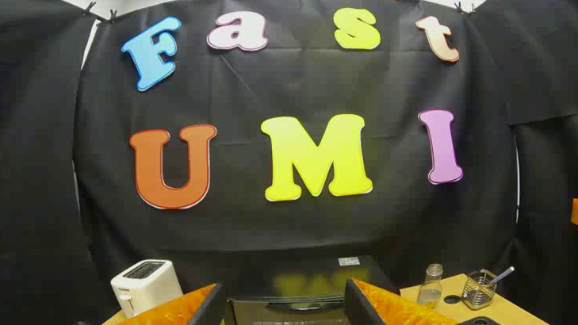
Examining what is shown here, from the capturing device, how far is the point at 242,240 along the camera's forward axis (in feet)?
2.379

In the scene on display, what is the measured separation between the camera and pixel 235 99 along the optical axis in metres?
0.785

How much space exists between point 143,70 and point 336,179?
80.8cm

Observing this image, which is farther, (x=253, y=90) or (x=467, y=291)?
(x=253, y=90)

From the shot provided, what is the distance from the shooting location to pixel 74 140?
625mm

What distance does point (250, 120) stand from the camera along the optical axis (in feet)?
2.560

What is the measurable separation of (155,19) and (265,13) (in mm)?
468

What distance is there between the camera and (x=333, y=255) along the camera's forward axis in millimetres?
730

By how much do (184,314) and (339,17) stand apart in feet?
3.527

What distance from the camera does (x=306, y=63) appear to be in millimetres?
811

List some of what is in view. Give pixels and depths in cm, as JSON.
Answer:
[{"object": "black box-shaped electric oven", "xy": [295, 321], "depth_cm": 37.7}]

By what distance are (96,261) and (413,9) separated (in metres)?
1.715

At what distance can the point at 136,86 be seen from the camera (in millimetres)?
749

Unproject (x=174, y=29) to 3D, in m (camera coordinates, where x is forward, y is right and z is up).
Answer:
(0.792, -0.442, 0.601)

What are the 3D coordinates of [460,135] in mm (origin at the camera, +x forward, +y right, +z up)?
(770, 626, 121)

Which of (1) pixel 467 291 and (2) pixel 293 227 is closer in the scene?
(1) pixel 467 291

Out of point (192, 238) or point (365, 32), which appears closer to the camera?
point (192, 238)

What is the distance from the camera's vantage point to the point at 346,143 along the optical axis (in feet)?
2.587
